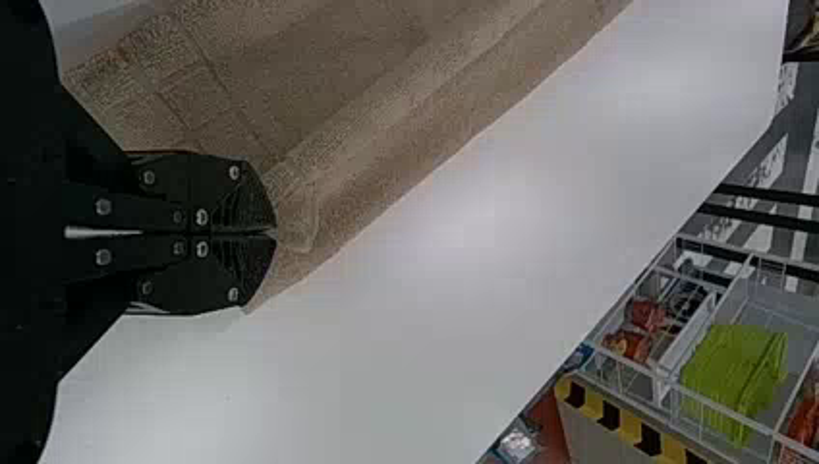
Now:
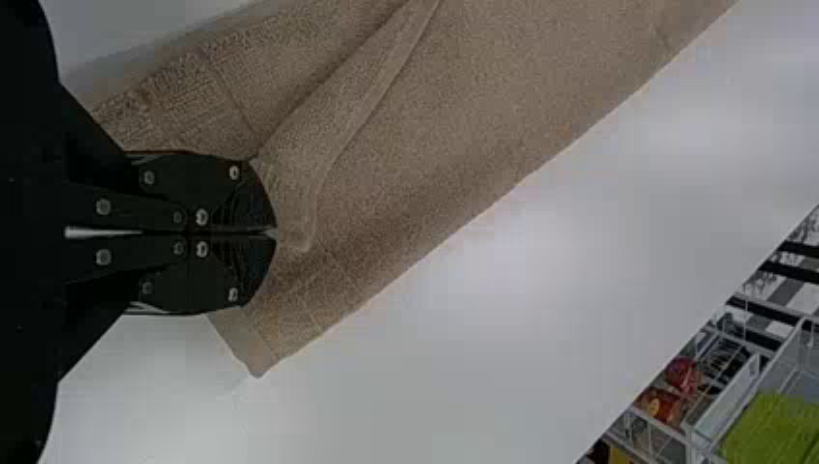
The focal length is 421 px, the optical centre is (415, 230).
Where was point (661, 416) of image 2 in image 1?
[629, 354]
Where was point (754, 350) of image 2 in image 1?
[710, 289]
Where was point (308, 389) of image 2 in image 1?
[297, 320]
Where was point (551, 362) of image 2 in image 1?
[516, 293]
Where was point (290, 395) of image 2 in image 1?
[282, 325]
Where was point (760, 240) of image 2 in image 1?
[702, 178]
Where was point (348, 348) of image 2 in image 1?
[331, 282]
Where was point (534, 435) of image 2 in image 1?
[505, 360]
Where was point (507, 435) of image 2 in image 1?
[480, 360]
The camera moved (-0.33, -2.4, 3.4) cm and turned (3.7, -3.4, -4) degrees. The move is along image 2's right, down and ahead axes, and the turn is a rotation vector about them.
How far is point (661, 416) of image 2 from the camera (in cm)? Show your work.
In image 1: (629, 354)
Lens distortion: small
Without the rotation = (629, 354) rotated by (-3.7, 3.4, 4) degrees = (656, 405)
Shift in y = 405 − 416 = -11 px
Pixels from centre = 405 − 230 = 175 px
Depth = (focal length × move down − pixels from centre × move ahead) ÷ shift = (421 × (-2.4) − 175 × 3.4) ÷ (-11) = (-1010.4 − 595) ÷ (-11) = -1605.4 ÷ (-11) = 145.9 cm
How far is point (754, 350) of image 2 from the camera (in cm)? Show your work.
In image 1: (710, 289)
Lens distortion: small
Without the rotation = (710, 289) rotated by (-3.7, 3.4, 4) degrees = (747, 343)
Shift in x = 747 − 754 = -7 px, too small to triangulate
Estimated depth ≈ 174.7 cm
